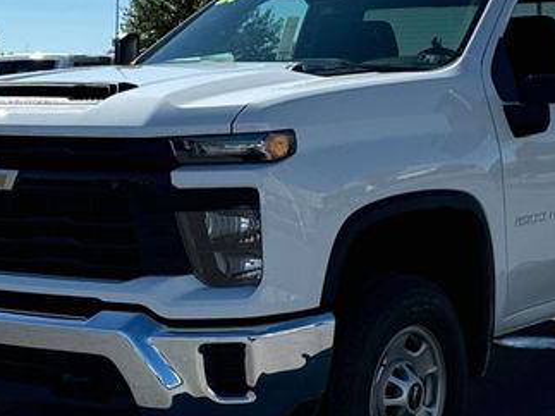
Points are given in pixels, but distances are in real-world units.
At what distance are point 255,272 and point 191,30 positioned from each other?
2.42m

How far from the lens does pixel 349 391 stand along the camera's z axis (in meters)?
4.03

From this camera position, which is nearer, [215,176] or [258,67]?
[215,176]

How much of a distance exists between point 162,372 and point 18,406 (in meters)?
0.58

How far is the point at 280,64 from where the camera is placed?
4.91 m

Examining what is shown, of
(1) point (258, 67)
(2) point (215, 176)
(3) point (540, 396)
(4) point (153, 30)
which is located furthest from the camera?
(4) point (153, 30)

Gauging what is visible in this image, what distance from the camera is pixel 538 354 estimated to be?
276 inches

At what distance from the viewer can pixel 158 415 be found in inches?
148

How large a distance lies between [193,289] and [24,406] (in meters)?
0.72

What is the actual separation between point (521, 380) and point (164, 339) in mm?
3230

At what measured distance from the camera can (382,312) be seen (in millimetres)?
4127

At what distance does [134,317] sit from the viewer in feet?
12.3

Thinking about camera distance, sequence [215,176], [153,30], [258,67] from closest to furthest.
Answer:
[215,176], [258,67], [153,30]

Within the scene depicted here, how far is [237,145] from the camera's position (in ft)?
12.3

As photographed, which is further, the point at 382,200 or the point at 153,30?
the point at 153,30

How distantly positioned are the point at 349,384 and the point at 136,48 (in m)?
2.97

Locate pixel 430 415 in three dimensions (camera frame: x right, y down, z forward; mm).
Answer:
(579, 785, 4478)

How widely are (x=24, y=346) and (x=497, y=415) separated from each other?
2.66m

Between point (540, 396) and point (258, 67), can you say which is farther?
point (540, 396)

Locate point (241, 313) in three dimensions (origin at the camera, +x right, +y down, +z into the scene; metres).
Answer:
(-0.11, 0.33, 3.71)

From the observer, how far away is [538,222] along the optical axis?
16.2 ft

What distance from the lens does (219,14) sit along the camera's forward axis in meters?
5.94

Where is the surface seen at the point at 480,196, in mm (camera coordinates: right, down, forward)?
(783, -43, 4539)
